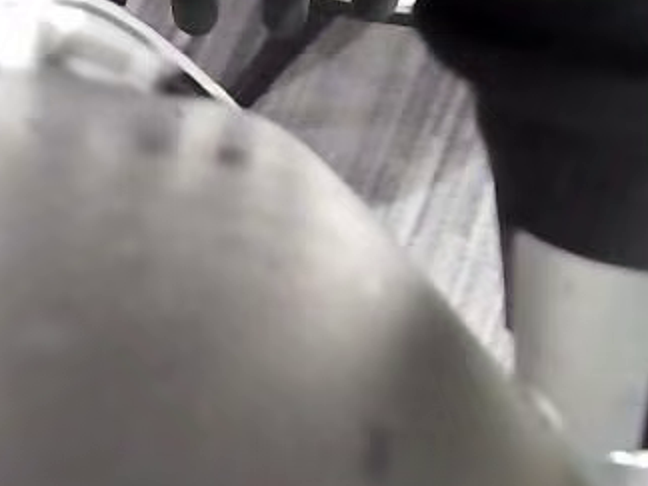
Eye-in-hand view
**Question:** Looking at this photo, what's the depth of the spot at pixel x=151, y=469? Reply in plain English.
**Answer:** The spot at pixel x=151, y=469 is at a depth of 9.5 centimeters.

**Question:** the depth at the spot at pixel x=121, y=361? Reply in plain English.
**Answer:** Looking through the camera, the spot at pixel x=121, y=361 is about 11.3 centimeters away.

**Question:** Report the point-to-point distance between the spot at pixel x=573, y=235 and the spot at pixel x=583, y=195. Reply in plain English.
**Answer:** The 3D distance between the spot at pixel x=573, y=235 and the spot at pixel x=583, y=195 comes to 0.5 centimeters.

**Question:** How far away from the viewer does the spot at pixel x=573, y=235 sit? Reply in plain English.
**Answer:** The depth of the spot at pixel x=573, y=235 is 6.8 centimeters.

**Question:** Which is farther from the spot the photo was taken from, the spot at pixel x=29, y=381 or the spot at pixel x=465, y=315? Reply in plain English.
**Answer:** Of the spot at pixel x=29, y=381 and the spot at pixel x=465, y=315, the one sitting further away is the spot at pixel x=465, y=315.

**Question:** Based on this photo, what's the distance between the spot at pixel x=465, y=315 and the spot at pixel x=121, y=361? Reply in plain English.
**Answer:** The distance separating the spot at pixel x=465, y=315 and the spot at pixel x=121, y=361 is roughly 58.9 centimeters.

